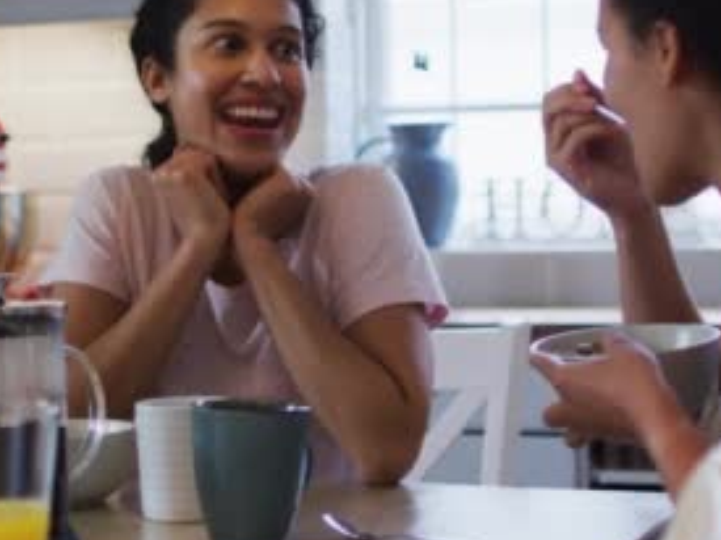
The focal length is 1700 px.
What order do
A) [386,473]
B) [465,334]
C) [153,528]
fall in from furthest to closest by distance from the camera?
1. [465,334]
2. [386,473]
3. [153,528]

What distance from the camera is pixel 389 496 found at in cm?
148

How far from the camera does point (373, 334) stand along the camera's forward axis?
5.91ft

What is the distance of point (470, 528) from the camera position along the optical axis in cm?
131

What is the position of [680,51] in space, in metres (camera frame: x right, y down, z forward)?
(0.20, -0.14, 1.08)

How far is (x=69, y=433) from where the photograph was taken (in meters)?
1.40

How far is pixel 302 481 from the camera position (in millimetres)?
1276

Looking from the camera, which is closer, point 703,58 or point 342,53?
point 703,58

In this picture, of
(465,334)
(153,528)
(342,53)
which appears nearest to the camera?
(153,528)

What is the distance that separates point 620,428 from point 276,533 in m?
0.27

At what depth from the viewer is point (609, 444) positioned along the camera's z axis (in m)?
1.22

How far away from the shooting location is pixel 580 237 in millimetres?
3601

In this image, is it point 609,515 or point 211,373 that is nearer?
point 609,515

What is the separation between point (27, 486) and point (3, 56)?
2877mm

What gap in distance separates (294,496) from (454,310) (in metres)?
2.04

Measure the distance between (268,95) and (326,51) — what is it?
1.55m

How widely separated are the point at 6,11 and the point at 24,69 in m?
0.31

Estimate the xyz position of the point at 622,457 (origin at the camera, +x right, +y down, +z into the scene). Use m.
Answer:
(0.20, 0.14, 1.30)

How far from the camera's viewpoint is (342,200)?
1.91 meters

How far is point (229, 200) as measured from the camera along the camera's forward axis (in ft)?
6.62

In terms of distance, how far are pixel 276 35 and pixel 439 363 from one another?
0.44 meters

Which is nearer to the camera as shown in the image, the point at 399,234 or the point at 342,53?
the point at 399,234

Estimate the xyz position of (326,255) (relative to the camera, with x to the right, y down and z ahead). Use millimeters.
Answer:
(-38, -16, 1897)
